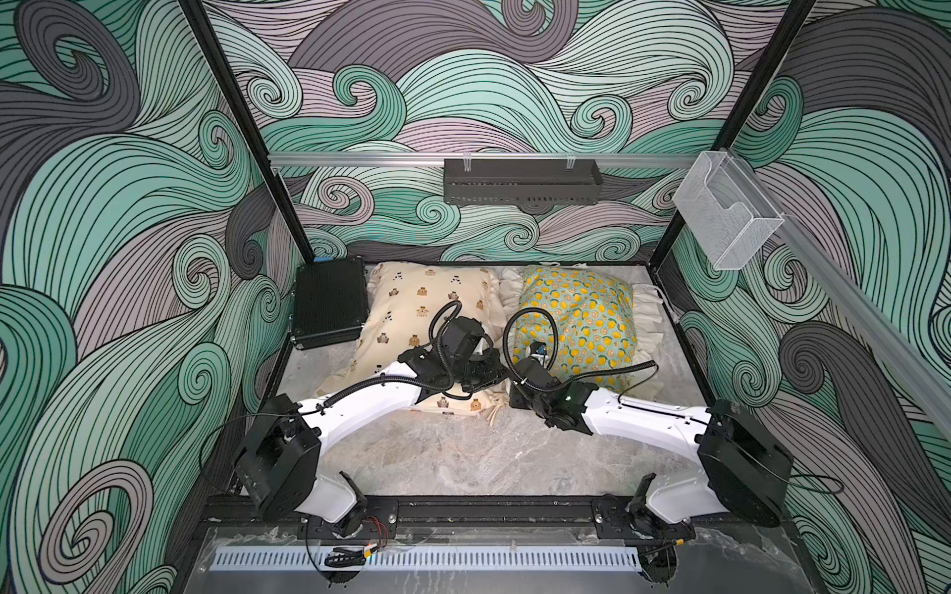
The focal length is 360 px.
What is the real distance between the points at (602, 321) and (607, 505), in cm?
43.6
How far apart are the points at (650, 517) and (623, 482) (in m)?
0.162
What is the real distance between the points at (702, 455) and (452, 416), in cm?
57.0
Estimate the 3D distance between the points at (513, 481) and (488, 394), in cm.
20.0
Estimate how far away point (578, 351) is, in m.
0.958
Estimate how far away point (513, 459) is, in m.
0.831
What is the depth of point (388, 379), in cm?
53.2
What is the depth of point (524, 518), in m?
0.760
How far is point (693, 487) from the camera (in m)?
0.529
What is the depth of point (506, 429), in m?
0.874
